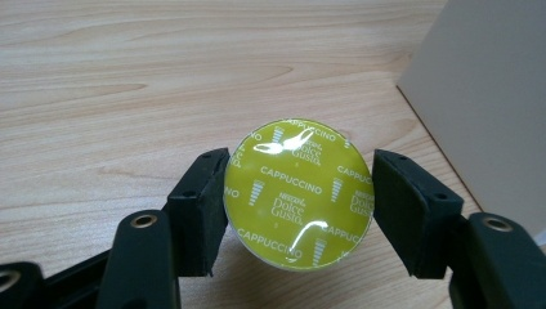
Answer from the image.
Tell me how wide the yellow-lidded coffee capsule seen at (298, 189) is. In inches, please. 1.8
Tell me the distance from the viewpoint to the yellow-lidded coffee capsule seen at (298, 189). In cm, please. 8.2
